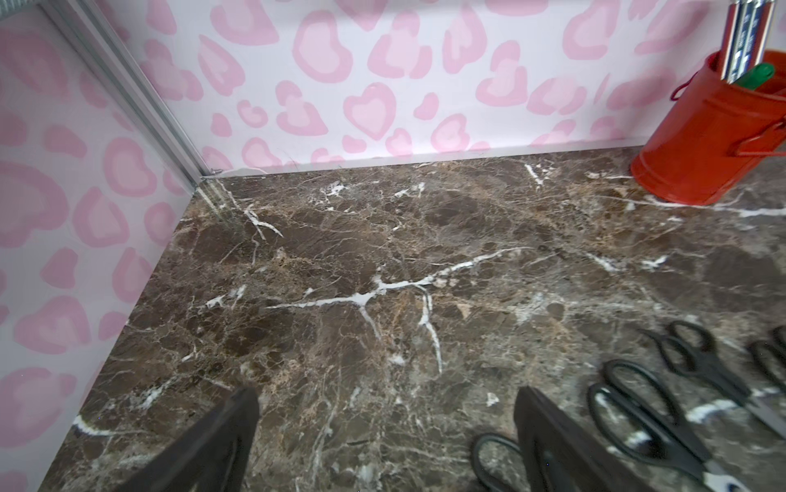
From the jaws, how far left or right is the navy-handled scissors at (675, 448)?

8.2 in to the right

Along the approach direction, how far must the gripper still advance to reach the navy-handled scissors at (675, 448)?

roughly 2.0 in

State the up/down offset of the navy-handled scissors at (675, 448) from the gripper's pointing line in the end effector's frame.

4.7 in down

